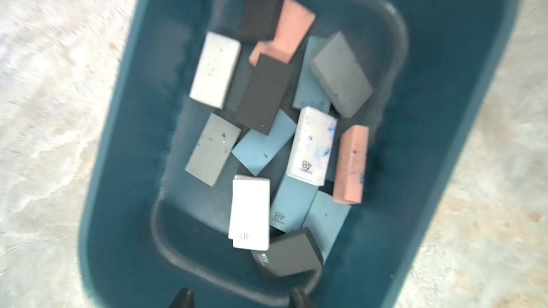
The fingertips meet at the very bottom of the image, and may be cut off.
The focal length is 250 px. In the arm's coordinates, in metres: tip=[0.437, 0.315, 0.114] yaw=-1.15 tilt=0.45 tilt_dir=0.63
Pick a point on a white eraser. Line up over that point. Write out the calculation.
White eraser: at (249, 213)
Spot straight below the gripper: (254, 241)
Offset right in the image: about -0.003 m
Offset up in the image: about 0.017 m
Image right, in the arm's axes = (cos(yaw), sin(yaw)) = (cos(-1.15), sin(-1.15)) = (0.408, -0.913)
Image up, in the arm's axes = (-sin(yaw), cos(yaw)) = (0.913, 0.408)
Move = offset right * image right + offset up * image up = -0.003 * (0.408, -0.913) + 0.017 * (0.913, 0.408) = (0.014, 0.010) m
New position = tip + move = (0.437, 0.315) + (0.014, 0.010) = (0.451, 0.325) m
Length of the move = sqrt(0.014^2 + 0.010^2) = 0.017 m
Already lined up (within 0.02 m)? 0.017 < 0.02, so yes
